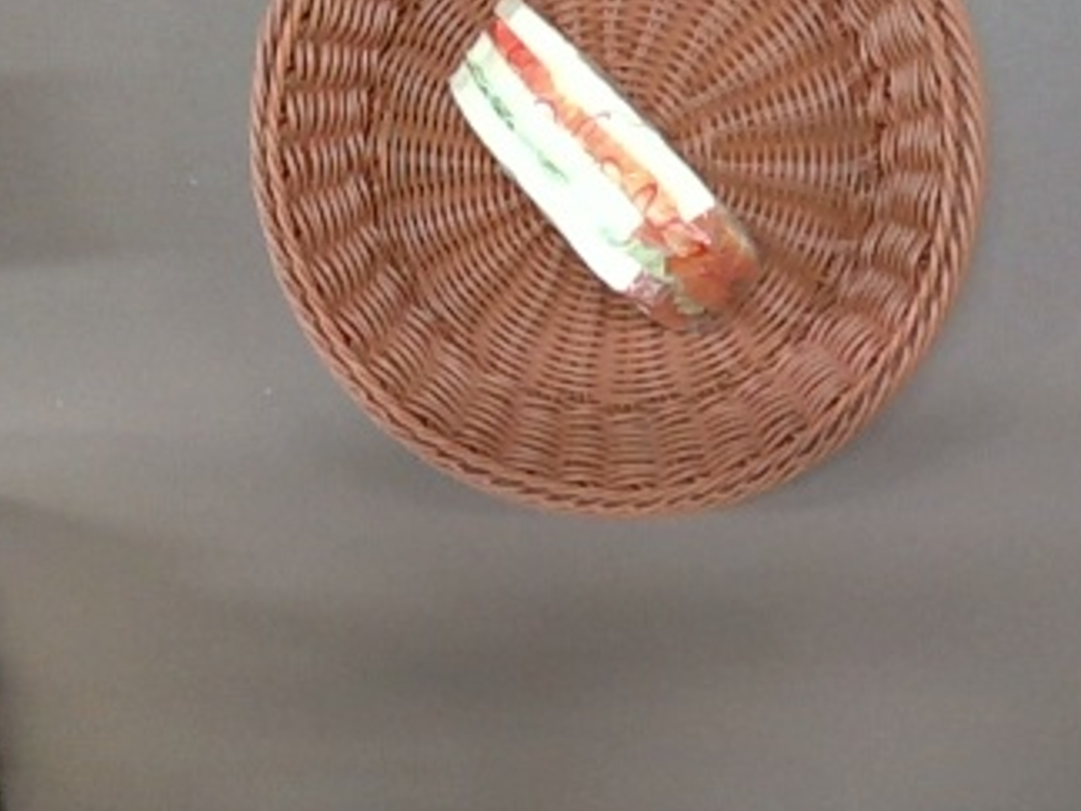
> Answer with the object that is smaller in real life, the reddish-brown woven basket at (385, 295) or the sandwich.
sandwich
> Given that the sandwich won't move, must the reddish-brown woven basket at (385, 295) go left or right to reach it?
right
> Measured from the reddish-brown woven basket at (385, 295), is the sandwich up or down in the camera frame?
up
